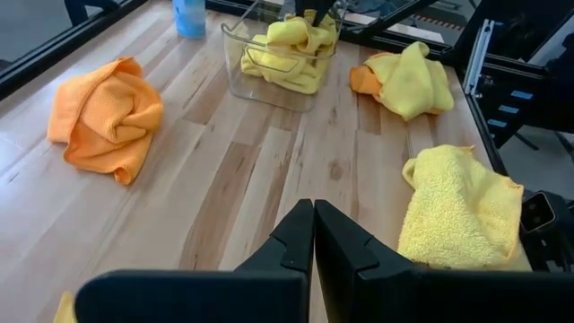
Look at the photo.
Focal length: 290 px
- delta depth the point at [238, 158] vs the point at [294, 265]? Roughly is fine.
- Approximately 337 millimetres.
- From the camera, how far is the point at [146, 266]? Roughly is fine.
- Approximately 288 millimetres.
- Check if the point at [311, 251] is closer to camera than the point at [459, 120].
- Yes.
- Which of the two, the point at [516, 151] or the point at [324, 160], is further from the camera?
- The point at [516, 151].
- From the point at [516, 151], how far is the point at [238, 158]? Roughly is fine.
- Approximately 2255 millimetres.
